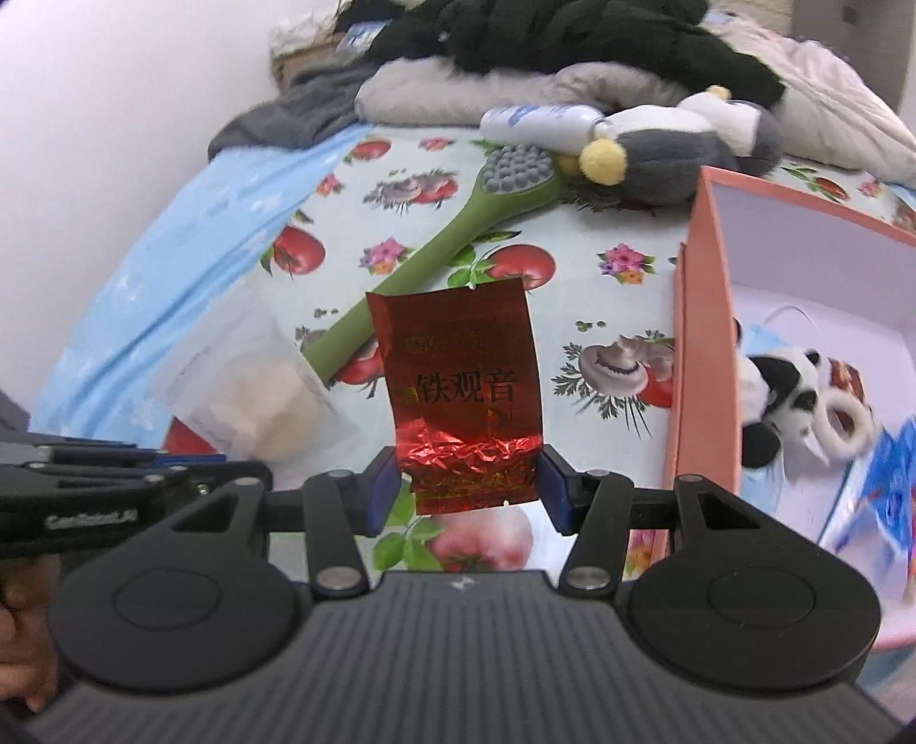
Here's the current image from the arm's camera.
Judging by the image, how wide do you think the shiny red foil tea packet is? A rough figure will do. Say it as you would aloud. five centimetres
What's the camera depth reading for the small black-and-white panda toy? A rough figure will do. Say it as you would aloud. twenty-two centimetres
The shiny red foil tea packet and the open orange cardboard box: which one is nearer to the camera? the shiny red foil tea packet
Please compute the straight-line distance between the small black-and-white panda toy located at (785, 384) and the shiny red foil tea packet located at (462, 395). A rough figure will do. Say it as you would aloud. twenty-three centimetres
